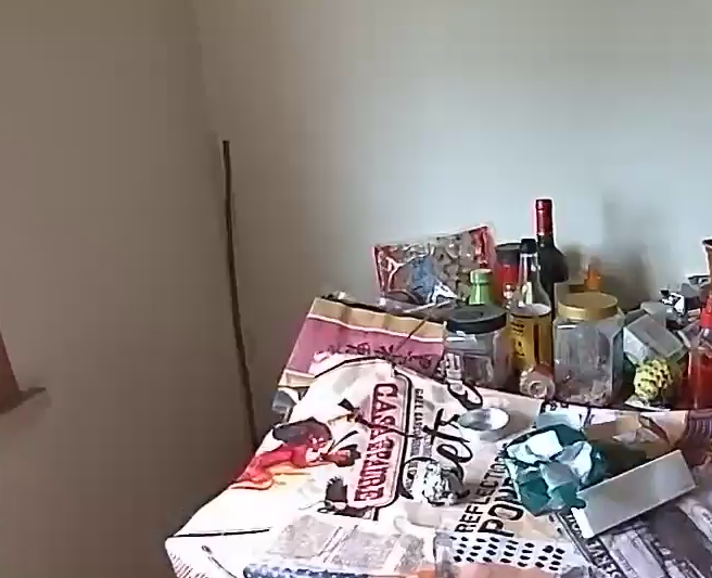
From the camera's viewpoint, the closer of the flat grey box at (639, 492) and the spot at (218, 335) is the flat grey box at (639, 492).
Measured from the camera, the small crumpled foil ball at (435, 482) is 80.0 centimetres away.
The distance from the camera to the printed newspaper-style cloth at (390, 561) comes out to 65.9 centimetres.
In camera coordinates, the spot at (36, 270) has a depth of 106.7 centimetres.
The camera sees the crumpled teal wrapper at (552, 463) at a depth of 69.7 centimetres.
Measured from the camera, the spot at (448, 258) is 128.0 centimetres away.
